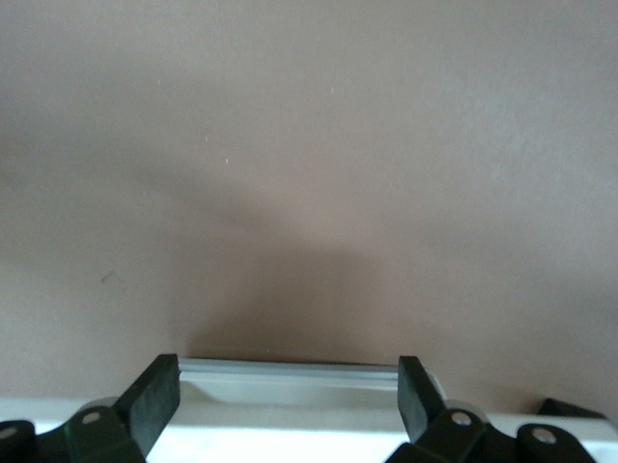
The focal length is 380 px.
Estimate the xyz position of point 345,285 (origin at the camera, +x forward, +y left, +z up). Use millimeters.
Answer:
(371, -33, -49)

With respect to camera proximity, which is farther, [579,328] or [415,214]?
[579,328]

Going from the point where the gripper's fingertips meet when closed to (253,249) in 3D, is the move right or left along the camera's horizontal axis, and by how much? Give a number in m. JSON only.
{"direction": "left", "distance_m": 0.046}

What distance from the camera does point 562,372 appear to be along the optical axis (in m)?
0.398

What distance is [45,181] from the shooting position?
1.128 feet

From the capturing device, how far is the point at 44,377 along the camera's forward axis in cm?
41.9

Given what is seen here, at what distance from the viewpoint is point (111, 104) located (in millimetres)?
319

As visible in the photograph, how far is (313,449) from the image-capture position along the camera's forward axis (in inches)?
12.88

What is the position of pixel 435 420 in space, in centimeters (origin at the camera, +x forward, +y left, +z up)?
(10.7, -3.6, -5.3)

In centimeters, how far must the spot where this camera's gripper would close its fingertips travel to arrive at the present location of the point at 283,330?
23.0

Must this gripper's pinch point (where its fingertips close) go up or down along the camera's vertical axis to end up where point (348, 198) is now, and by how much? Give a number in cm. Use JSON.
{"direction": "up", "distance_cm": 9.6}

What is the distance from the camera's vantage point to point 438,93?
0.310 m

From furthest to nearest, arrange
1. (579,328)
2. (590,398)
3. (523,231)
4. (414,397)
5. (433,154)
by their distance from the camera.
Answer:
(590,398), (579,328), (523,231), (433,154), (414,397)

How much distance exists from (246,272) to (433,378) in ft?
0.729

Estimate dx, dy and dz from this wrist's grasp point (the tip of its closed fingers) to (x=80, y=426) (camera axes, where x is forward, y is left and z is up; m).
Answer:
(-0.064, 0.052, 0.010)

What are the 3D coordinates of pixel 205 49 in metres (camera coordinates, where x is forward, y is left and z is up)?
(0.303, 0.087, 0.152)

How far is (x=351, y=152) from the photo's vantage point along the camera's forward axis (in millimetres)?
328

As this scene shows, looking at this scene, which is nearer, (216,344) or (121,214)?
(121,214)

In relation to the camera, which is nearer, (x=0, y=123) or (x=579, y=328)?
(x=0, y=123)

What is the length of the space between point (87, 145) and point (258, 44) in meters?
0.176

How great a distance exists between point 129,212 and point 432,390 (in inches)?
12.59

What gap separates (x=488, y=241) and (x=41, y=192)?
42.3cm

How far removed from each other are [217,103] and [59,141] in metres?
0.149

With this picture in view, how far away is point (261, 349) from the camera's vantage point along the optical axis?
0.399 meters

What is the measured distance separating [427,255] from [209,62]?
25.9 centimetres

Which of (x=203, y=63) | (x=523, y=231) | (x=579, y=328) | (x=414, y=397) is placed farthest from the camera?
(x=579, y=328)

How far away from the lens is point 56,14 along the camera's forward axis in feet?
0.976
